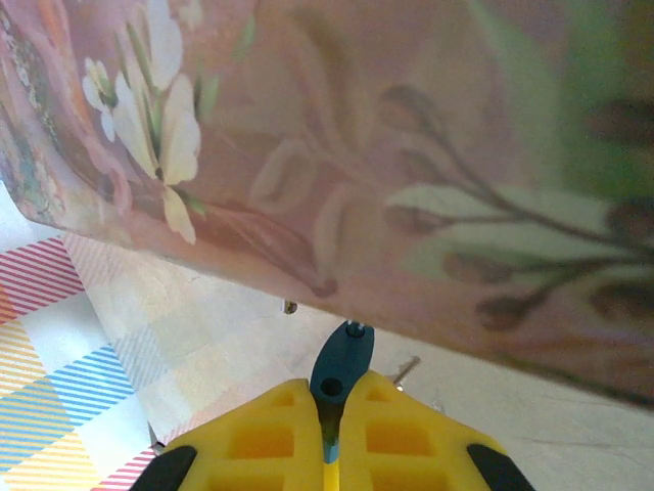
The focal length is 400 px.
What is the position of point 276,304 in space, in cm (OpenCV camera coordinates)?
(-2.4, 3.1, 21.4)

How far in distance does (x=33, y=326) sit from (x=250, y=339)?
0.46m

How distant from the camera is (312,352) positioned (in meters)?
0.21

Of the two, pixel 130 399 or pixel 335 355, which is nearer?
pixel 335 355

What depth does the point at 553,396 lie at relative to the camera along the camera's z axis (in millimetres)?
124

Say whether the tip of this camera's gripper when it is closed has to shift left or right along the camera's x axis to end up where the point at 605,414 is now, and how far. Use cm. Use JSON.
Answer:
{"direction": "right", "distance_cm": 8.0}

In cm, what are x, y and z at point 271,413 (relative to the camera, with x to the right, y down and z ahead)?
(-0.9, 3.0, 7.3)

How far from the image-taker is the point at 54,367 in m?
0.55

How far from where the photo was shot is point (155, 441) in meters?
0.63

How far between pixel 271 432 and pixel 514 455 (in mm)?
114

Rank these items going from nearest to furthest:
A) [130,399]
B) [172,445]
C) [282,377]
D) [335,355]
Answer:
[172,445], [335,355], [282,377], [130,399]

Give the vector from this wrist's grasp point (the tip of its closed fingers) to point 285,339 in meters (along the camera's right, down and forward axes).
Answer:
(-0.022, 0.016, 0.129)

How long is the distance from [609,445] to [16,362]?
25.45 inches

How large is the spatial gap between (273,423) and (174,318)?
0.29m

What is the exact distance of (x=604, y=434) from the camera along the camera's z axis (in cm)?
11.7

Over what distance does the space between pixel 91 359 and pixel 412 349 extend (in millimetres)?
582

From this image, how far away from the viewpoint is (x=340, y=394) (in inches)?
3.22

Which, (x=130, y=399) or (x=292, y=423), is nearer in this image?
(x=292, y=423)

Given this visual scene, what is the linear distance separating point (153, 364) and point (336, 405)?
0.41 m

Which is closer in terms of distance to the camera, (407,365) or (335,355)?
(335,355)

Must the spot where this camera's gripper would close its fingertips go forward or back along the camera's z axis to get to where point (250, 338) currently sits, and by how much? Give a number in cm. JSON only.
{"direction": "forward", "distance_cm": 15.7}

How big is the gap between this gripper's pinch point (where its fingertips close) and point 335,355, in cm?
1.0

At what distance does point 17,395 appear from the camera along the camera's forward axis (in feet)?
1.72

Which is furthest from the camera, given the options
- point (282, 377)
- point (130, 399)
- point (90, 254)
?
point (130, 399)

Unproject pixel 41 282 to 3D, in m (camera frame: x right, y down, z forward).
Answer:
(-0.393, 0.050, 0.556)

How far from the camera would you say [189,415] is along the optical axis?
0.41 metres

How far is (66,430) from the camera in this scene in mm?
555
